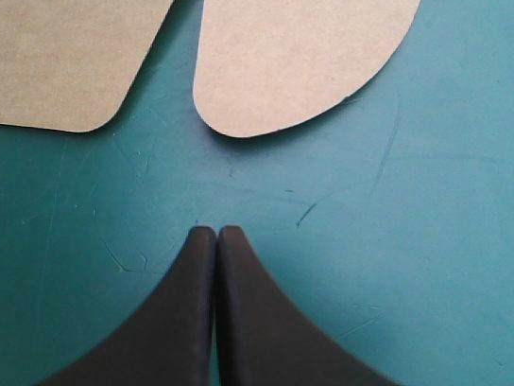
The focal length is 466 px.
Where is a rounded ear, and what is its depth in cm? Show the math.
Position in the image: (306, 37)
Opposite edges: (199, 34), (405, 34)
Apparent size = 405 - 199 = 206 px
Real size ≈ 8.9 cm
Depth = focal length · real size / apparent size = 466 · 8.9 / 206 = 20.1 cm
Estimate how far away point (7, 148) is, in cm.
21.7
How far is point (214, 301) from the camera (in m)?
0.104
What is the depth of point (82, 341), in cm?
19.1
